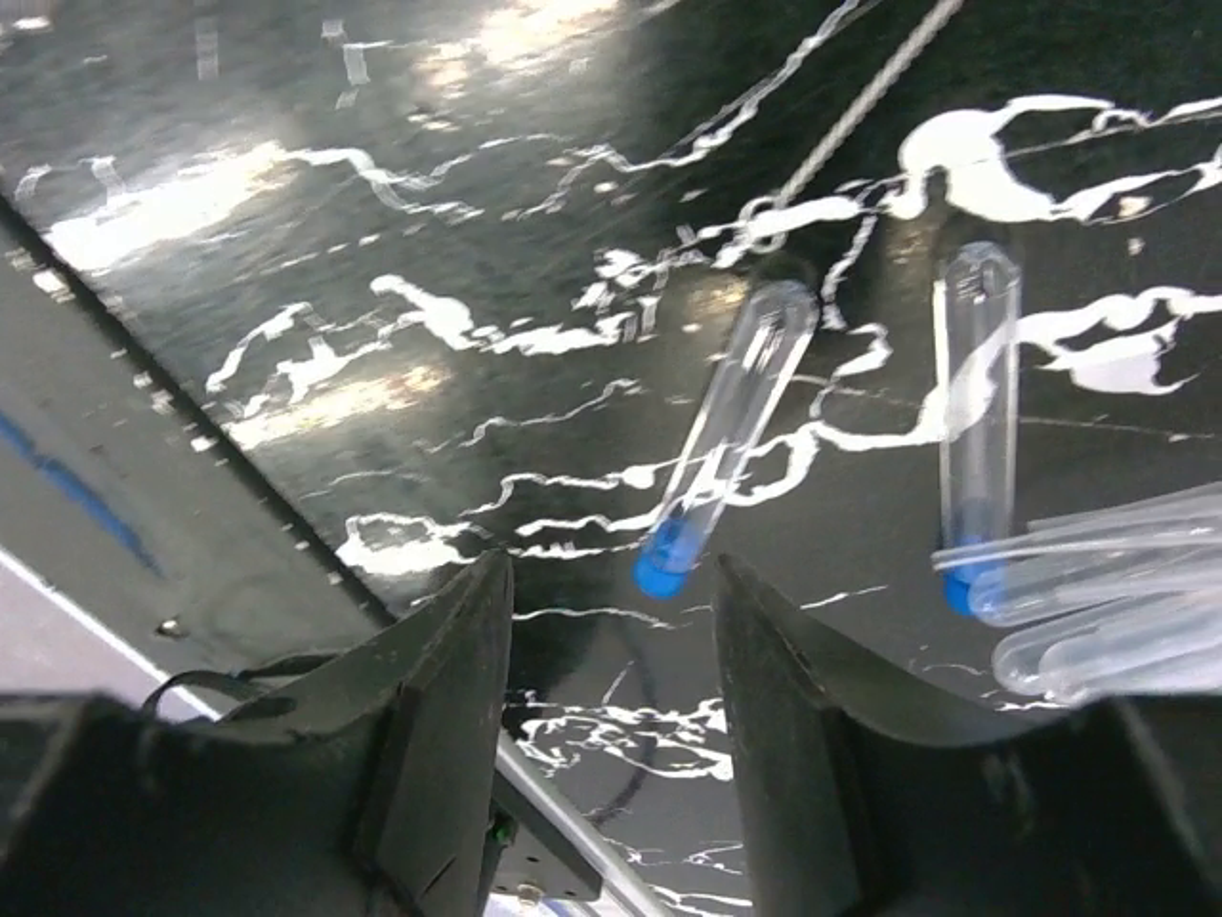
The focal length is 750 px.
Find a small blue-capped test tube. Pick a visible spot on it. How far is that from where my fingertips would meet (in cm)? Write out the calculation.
Where the fingertips would meet: at (609, 564), depth ≈ 14.9 cm
Small blue-capped test tube: at (778, 316), depth ≈ 13.7 cm
Forward = object depth − fingertip depth = 13.7 − 14.9 = -1.2 cm
Right of the fingertips ≈ 3.1 cm
Down from the fingertips ≈ -4.7 cm
Straight-line distance = √(forward² + right² + down²) = √((-1.2)² + 3.1² + (-4.7)²) = 5.8 cm
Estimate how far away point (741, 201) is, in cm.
12.7
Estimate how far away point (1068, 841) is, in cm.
3.7
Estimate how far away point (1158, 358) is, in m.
0.13
